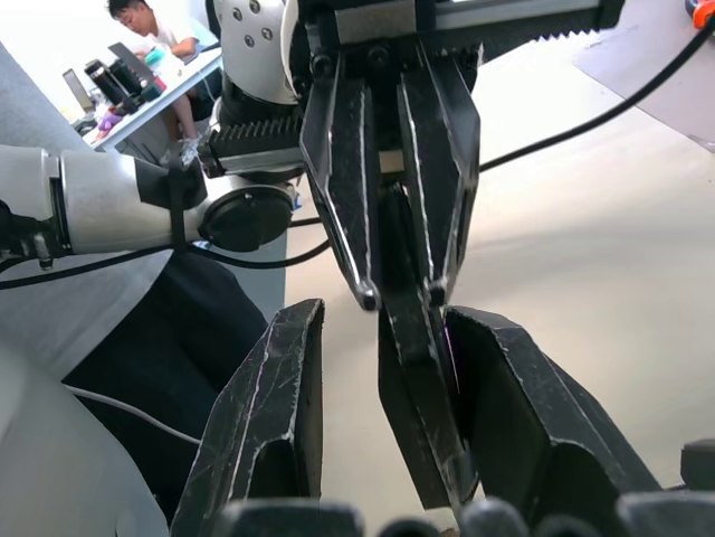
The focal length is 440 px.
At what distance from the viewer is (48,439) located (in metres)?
0.278

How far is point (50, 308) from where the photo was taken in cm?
47.0

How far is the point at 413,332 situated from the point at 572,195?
0.346 m

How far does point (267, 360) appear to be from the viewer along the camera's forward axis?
7.1 centimetres

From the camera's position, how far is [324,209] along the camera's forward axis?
3.45 inches

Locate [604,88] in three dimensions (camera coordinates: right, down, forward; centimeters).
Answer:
(25.7, -18.6, 45.0)

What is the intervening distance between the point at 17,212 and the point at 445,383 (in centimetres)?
27.6

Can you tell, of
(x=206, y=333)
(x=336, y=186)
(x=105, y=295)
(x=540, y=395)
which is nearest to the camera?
(x=540, y=395)

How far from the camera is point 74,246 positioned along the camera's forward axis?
0.909 feet

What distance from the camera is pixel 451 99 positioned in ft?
0.317

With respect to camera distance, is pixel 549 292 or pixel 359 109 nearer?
pixel 359 109

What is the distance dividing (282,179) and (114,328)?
387 mm

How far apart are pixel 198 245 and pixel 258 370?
0.892 ft

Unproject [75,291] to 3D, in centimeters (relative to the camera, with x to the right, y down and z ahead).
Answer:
(-32.1, 2.7, 49.4)

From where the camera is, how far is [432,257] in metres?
0.081

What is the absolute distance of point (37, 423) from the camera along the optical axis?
27.5 cm

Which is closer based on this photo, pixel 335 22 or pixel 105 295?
pixel 335 22

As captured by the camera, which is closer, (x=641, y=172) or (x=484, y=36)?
(x=484, y=36)

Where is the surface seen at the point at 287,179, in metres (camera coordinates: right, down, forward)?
(-0.048, -0.060, 0.300)

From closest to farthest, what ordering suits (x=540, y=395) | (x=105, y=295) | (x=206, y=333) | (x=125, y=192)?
(x=540, y=395) → (x=125, y=192) → (x=105, y=295) → (x=206, y=333)

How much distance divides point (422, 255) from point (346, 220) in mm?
16

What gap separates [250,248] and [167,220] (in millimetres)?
60

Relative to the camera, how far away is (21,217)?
0.251 m
